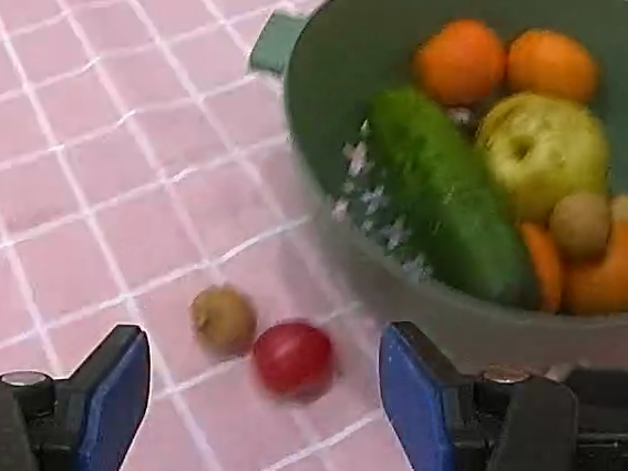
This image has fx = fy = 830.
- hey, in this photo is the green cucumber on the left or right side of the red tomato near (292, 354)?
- right
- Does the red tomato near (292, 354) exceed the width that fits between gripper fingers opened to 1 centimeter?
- yes
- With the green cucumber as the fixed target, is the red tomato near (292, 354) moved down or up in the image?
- up
